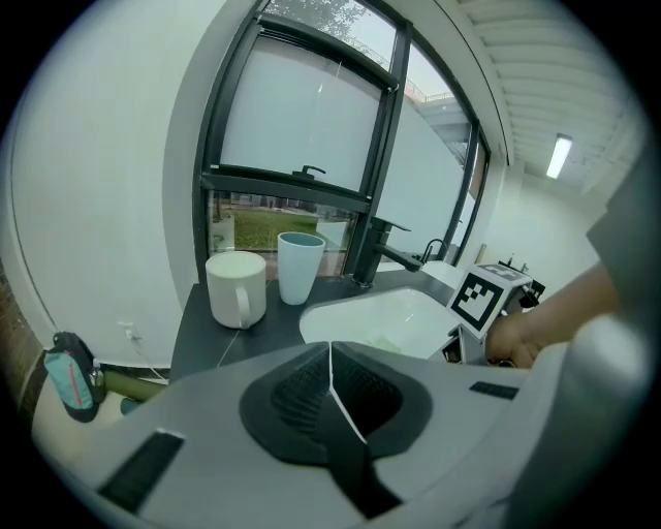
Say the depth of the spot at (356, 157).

~0.93 meters.

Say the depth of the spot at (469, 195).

~2.09 meters.

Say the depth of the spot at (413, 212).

~1.51 meters.

